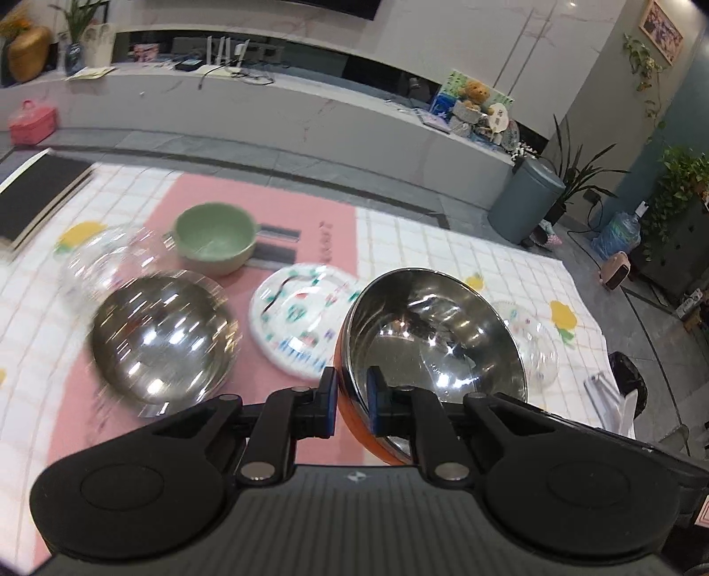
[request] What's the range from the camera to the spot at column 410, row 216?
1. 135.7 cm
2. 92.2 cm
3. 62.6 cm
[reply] 1
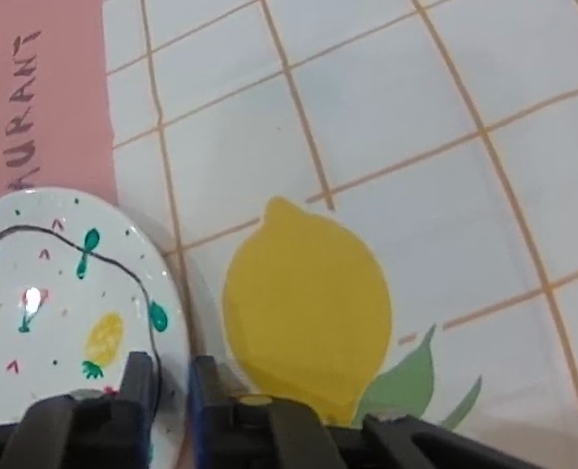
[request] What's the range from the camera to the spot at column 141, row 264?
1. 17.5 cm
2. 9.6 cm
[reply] 1
